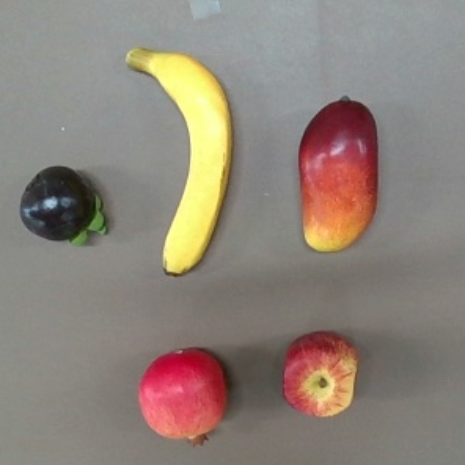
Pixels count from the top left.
Prompt: Give your best guess for how wide the apple at pixel 319,365 is. Report lengths in cm.
Response: 5.8 cm

Prompt: Would the red fruit at pixel 184,390 go between two walls 16 cm apart?
Response: yes

Prompt: Next: overall length of the elongated red-yellow fruit at pixel 338,154. Report lengths in cm.
Response: 11.8 cm

Prompt: Teleop here, how wide is the elongated red-yellow fruit at pixel 338,154 so I can set the jaws? Report lengths in cm.
Response: 6.0 cm

Prompt: Let me check the distance from the red fruit at pixel 184,390 to the elongated red-yellow fruit at pixel 338,154. Report lengths in cm.
Response: 23.2 cm

Prompt: Depth reading at the banana? Report lengths in cm.
Response: 48.5 cm

